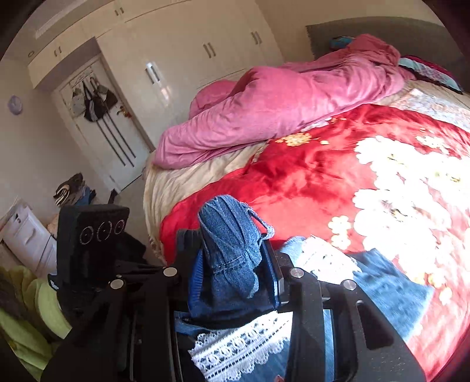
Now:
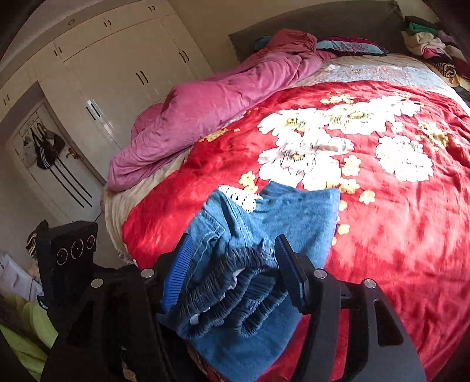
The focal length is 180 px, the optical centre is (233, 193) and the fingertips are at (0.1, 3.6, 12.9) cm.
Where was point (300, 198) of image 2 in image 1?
[399, 286]
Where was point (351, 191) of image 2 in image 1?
[437, 285]
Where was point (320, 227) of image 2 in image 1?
[405, 332]
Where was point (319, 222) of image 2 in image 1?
[406, 325]
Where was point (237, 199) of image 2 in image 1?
[332, 264]
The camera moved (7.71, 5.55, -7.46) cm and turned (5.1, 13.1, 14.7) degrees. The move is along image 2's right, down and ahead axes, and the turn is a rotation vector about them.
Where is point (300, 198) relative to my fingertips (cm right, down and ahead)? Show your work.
Same point in image 1: (399, 286)
Lens distortion: too large to triangulate
Estimated depth ≈ 19.8 cm
Right of the camera ≈ 7.7 cm
Down from the camera ≈ 0.6 cm
From the fingertips = (right, down, depth) - fingertips = (7.7, 0.6, 19.8) - (0.1, 3.6, 12.9) = (7.6, -3.0, 6.9) cm
Would closing now pinch that exact spot? no
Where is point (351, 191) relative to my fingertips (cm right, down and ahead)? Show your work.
Same point in image 1: (437, 285)
Lens distortion: too large to triangulate
Estimated depth ≈ 19.7 cm
Right of the camera ≈ 15.2 cm
Down from the camera ≈ -0.3 cm
From the fingertips = (right, down, depth) - fingertips = (15.2, -0.3, 19.7) - (0.1, 3.6, 12.9) = (15.1, -3.9, 6.8) cm
Would closing now pinch that exact spot? no
